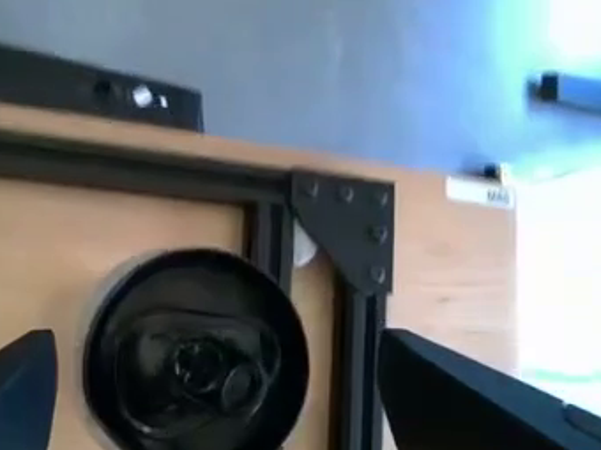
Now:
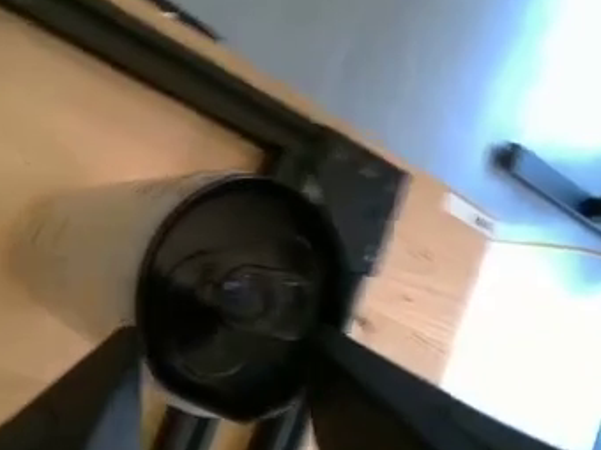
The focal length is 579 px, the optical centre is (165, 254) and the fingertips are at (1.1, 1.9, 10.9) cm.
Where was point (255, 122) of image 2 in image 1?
[223, 189]
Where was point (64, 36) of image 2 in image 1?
[29, 178]
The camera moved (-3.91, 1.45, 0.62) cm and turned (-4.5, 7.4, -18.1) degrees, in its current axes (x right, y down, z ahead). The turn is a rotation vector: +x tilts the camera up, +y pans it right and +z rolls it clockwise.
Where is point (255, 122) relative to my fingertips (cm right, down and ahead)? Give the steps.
In image 1: (223, 189)
Lens distortion: small
With the camera's turn undone = (223, 189) rotated by (4.5, -7.4, 18.1) degrees = (174, 153)
Shift in x = 174 - 255 = -81 px
Pixels from centre = 174 - 165 = 9 px
Depth = (focal length · move right - pixels from centre · move ahead) / shift = (579 · (-3.91) - 9 · 0.62) / (-81) = (-2263.89 - 5.58) / (-81) = -2269.47 / (-81) = 28.0 cm
Right of the camera = (x - centre x) · depth / focal length = (255 - 165) · 28.0 / 579 = 4.4 cm
Down from the camera = (y - centre y) · depth / focal length = (122 - 254) · 28.0 / 579 = -6.4 cm
Offset = (right, down, depth) - fingertips = (4.4, -6.4, 28.0) - (1.1, 1.9, 10.9) = (3.3, -8.3, 17.1) cm
Between the fingers? no
